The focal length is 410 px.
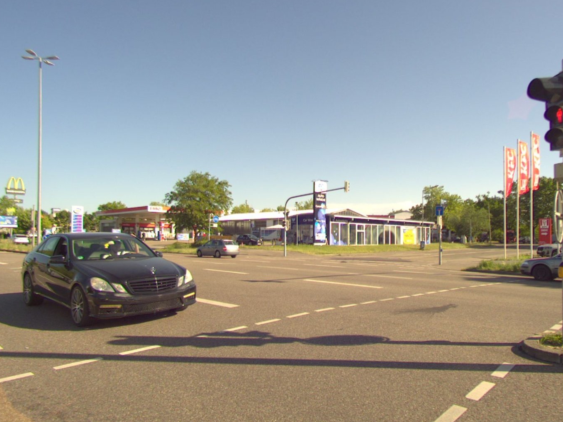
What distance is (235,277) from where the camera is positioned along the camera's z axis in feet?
48.5

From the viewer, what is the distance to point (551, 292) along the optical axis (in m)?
11.5

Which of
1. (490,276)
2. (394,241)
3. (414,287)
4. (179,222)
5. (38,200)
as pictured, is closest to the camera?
(414,287)

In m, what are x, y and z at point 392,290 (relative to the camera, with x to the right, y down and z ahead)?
(3.07, 2.15, 11.20)

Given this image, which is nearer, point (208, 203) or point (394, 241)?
point (208, 203)

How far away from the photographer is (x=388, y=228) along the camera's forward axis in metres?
61.6

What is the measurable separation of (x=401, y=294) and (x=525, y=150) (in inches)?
1047

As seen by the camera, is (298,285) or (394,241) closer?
(298,285)

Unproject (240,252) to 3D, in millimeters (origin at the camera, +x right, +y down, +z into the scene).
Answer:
(-2892, 2918, 30139)

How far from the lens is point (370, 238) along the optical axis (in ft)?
191

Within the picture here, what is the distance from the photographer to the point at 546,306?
8450mm

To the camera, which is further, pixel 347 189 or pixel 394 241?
pixel 394 241

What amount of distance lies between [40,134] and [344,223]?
3446 centimetres

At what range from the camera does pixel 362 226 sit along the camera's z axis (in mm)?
56788

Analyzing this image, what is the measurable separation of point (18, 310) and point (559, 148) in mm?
9653

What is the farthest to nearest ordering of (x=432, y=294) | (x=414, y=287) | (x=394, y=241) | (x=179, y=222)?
1. (x=394, y=241)
2. (x=179, y=222)
3. (x=414, y=287)
4. (x=432, y=294)

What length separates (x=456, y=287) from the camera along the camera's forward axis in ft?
40.6

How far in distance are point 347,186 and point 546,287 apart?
21.4 metres

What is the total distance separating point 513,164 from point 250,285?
29.3 metres

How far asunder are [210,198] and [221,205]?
2.00m

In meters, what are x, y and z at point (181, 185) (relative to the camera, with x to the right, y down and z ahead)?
(-11.31, -2.86, 48.80)

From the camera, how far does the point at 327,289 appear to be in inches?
454

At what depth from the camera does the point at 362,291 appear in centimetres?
1096
